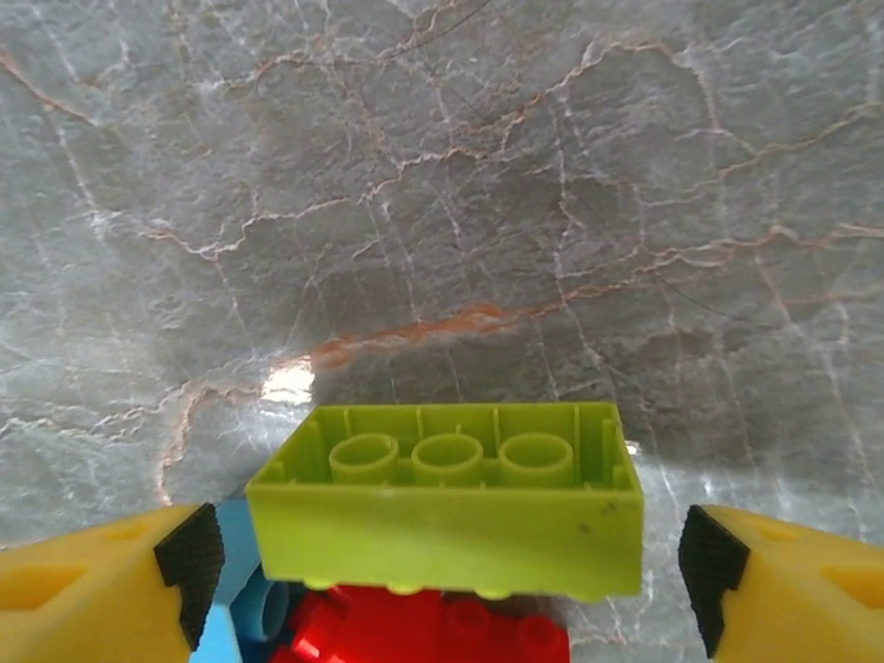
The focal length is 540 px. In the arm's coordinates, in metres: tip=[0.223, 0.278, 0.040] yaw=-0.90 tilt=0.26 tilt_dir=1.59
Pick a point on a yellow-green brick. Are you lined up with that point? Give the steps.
Yellow-green brick: pixel (449, 504)
Spot straight below the gripper: (449, 530)
Error right in the picture ~ 0.001 m
Error up in the picture ~ 0.009 m
Picture right, in the arm's axes = (cos(yaw), sin(yaw)) = (cos(-0.90), sin(-0.90)) = (0.622, -0.783)
Picture up, in the arm's axes = (-sin(yaw), cos(yaw)) = (0.783, 0.622)
Move = error right * picture right + error up * picture up = 0.001 * (0.622, -0.783) + 0.009 * (0.783, 0.622) = (0.008, 0.005) m
New position = tip + move = (0.223, 0.278) + (0.008, 0.005) = (0.231, 0.283) m
Distance to move = sqrt(0.008**2 + 0.005**2) = 0.009 m
Lined up (within 0.02 m)? 0.009 < 0.02, so yes
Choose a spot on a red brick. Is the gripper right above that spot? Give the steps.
Red brick: pixel (442, 642)
Spot straight below the gripper: (449, 530)
Error right in the picture ~ -0.004 m
Error up in the picture ~ -0.034 m
Picture right, in the arm's axes = (cos(yaw), sin(yaw)) = (cos(-0.90), sin(-0.90)) = (0.622, -0.783)
Picture up, in the arm's axes = (-sin(yaw), cos(yaw)) = (0.783, 0.622)
Move = error right * picture right + error up * picture up = -0.004 * (0.622, -0.783) + (-0.034) * (0.783, 0.622) = (-0.029, -0.018) m
New position = tip + move = (0.223, 0.278) + (-0.029, -0.018) = (0.194, 0.260) m
Distance to move = sqrt((-0.029)**2 + (-0.018)**2) = 0.034 m
Lined up (within 0.02 m)? 0.034 >= 0.02, so no
